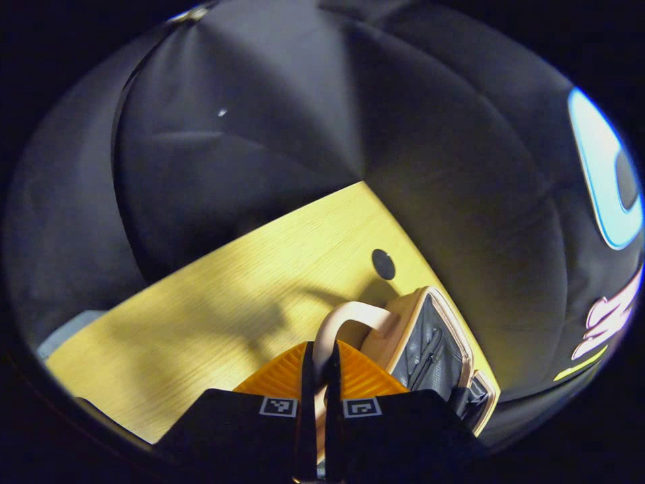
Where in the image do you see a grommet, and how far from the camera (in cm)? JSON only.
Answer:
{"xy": [383, 263], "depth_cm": 34.0}

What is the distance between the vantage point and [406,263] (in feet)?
1.227

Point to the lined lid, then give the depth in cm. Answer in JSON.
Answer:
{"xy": [431, 346], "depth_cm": 23.3}

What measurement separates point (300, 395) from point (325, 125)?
371 millimetres

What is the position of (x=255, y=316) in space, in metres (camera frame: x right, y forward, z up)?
(-0.068, 0.200, -0.084)

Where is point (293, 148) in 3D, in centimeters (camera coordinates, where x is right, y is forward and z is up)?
(-5.0, 34.3, 18.4)

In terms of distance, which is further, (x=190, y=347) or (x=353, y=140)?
(x=353, y=140)

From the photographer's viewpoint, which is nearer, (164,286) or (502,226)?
(164,286)

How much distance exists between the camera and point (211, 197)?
349mm

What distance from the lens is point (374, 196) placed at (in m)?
0.419

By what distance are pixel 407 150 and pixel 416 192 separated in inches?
3.41

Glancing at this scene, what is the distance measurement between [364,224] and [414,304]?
0.186m

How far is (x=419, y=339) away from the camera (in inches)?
8.78

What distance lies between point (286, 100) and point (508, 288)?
52.6cm

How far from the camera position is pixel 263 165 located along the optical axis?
364 millimetres

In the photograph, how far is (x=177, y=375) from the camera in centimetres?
12.7

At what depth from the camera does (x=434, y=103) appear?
200 mm

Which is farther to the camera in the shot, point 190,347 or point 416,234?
point 416,234

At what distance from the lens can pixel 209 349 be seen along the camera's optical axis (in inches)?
6.25
